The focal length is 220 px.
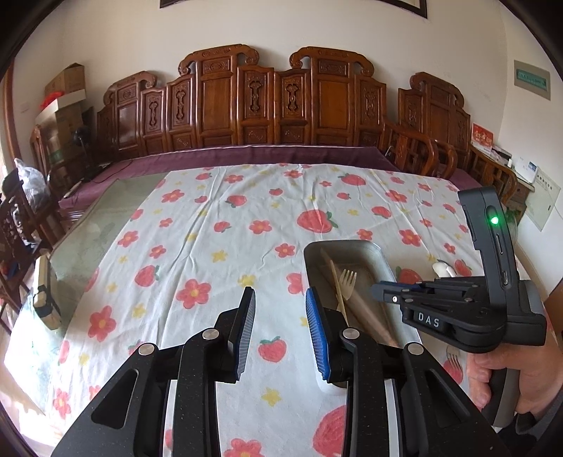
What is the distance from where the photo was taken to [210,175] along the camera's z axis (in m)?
0.618

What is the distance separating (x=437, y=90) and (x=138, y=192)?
181.5 cm

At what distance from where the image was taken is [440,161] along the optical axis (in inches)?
31.08

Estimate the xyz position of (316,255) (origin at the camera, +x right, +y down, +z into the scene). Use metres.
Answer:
(0.053, 0.024, 0.328)

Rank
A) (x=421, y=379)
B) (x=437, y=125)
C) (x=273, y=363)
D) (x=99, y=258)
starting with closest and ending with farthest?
(x=421, y=379)
(x=273, y=363)
(x=99, y=258)
(x=437, y=125)

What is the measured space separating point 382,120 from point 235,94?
91.2 centimetres

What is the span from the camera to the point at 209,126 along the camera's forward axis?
1.154 m

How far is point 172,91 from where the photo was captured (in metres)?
1.028

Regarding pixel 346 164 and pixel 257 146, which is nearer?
pixel 346 164

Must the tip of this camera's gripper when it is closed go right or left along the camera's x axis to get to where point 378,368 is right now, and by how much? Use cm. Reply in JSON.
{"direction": "right", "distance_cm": 3.2}

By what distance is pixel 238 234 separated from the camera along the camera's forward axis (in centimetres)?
41.2

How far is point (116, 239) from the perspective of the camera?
39.8cm

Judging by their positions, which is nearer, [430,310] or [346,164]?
[430,310]

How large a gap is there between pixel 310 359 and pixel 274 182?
0.456 meters

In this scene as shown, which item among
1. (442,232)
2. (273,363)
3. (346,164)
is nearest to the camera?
(273,363)

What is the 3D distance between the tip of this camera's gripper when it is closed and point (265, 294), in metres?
0.188

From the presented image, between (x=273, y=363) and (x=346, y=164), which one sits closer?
(x=273, y=363)

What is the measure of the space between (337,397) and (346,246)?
216 mm

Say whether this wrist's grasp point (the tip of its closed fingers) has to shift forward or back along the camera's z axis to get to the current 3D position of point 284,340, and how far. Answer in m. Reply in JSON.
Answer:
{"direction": "forward", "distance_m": 0.126}

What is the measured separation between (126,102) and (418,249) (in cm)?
182.9

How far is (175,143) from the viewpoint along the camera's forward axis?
1.193 meters

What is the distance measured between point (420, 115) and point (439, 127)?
0.589 ft

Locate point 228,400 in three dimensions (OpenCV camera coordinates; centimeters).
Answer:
(-6.1, 18.6, 19.3)

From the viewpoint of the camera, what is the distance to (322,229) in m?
0.424

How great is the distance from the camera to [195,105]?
3.550ft

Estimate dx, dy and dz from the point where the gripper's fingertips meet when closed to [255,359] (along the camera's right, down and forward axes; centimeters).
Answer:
(-3.2, 11.3, 10.6)

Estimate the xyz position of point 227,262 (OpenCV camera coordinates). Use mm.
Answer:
(-90, 40, 358)
